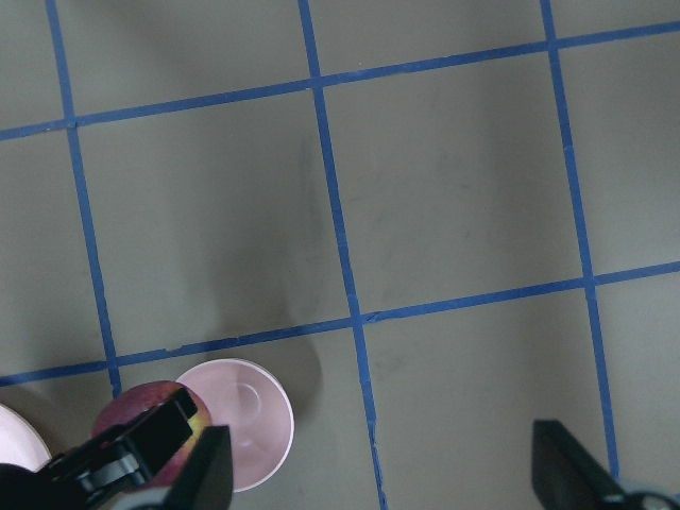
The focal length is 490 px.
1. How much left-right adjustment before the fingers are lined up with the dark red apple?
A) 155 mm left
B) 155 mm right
A) 155 mm left
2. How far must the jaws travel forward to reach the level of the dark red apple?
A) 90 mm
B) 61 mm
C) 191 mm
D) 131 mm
C) 191 mm
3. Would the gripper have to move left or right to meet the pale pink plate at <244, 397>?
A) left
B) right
A) left
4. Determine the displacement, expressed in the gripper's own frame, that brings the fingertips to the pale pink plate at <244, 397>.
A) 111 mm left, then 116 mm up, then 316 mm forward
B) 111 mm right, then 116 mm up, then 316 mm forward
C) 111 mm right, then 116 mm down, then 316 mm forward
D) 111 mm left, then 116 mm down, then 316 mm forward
D) 111 mm left, then 116 mm down, then 316 mm forward
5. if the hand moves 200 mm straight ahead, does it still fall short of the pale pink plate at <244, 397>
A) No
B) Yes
B) Yes
